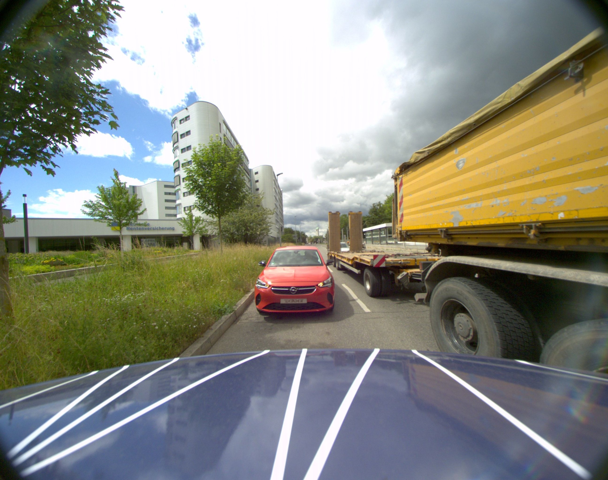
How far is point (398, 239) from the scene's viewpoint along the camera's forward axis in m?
3.61

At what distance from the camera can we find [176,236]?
42349 mm

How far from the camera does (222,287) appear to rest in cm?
524

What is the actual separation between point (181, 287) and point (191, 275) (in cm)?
70

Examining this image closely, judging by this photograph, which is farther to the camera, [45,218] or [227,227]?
[45,218]

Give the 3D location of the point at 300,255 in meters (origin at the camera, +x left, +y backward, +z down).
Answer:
(0.12, -5.59, 0.34)

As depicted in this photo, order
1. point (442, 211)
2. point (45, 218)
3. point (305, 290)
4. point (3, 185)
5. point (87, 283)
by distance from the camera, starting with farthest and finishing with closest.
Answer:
point (45, 218), point (3, 185), point (87, 283), point (305, 290), point (442, 211)

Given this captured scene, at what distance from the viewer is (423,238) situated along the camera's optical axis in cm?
286

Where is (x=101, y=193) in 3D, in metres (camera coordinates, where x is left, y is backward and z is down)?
(14.35, -15.07, -3.46)

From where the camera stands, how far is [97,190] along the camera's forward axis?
1520 cm

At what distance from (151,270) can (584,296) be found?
326 inches

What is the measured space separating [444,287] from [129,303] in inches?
216

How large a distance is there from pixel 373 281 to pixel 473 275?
10.8 feet

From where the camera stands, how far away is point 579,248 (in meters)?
1.22

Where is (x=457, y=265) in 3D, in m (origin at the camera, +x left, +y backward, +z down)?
(-1.98, -2.76, 0.30)

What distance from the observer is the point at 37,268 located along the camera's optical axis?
33.8ft

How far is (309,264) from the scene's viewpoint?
243 inches

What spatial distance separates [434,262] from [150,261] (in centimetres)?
801

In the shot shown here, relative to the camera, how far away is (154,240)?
40.8 metres

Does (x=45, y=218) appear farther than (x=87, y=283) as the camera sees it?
Yes

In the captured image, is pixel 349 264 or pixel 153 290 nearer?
pixel 153 290

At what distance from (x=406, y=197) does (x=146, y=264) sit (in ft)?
23.0

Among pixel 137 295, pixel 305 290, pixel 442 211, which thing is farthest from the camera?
pixel 137 295
